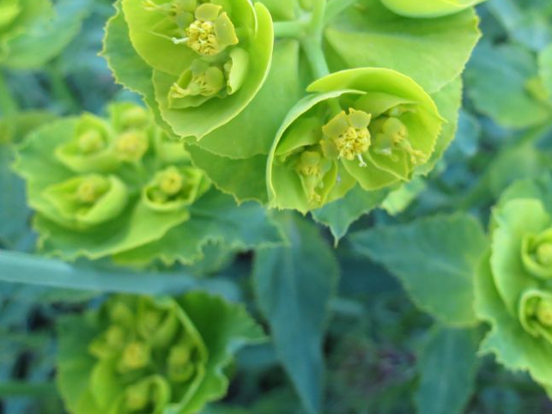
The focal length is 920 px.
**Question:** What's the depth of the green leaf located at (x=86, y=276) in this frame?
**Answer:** 4.6 inches.

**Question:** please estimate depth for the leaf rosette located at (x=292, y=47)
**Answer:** 4.2 inches.

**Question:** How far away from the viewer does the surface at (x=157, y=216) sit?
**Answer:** 4.8 inches.

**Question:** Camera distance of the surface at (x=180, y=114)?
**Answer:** 3.9 inches.

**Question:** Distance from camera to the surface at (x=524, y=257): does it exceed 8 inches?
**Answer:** Nope.

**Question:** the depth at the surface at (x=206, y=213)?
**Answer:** 4.9 inches.

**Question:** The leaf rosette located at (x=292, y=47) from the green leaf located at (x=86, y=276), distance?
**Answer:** 1.6 inches.

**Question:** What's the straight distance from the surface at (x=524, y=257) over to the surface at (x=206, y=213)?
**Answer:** 1.7 inches.

